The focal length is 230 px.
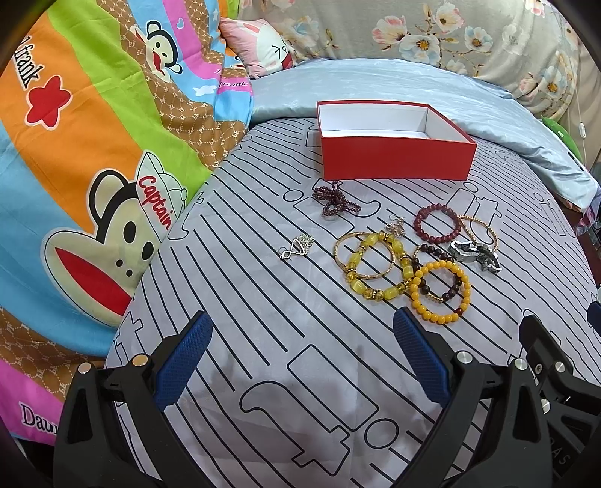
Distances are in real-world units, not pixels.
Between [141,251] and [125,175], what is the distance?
0.098 meters

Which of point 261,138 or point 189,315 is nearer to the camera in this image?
point 189,315

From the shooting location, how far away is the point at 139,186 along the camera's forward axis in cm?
23.5

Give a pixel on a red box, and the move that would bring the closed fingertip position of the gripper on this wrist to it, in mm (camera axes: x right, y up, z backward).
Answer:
[394,150], offset (120, 153, -128)

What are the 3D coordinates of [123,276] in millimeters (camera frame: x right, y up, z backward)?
(-213, -40, -215)

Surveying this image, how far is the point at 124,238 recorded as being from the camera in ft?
0.711

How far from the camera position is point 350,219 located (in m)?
0.257

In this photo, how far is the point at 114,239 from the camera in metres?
0.203

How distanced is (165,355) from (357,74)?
0.936 m

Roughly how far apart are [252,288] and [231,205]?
133mm

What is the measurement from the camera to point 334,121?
40.2cm

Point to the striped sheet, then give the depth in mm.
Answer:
(263, 300), 206 mm

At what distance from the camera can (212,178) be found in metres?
0.346

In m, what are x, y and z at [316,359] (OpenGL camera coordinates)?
(0.012, -0.091, -0.167)

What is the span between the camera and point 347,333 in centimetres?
17.7

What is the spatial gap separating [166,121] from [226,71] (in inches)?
18.07

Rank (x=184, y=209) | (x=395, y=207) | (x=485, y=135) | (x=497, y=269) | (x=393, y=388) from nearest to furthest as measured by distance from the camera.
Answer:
1. (x=393, y=388)
2. (x=497, y=269)
3. (x=395, y=207)
4. (x=184, y=209)
5. (x=485, y=135)

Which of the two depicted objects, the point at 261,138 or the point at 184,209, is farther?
the point at 261,138

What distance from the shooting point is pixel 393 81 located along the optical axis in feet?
1.971
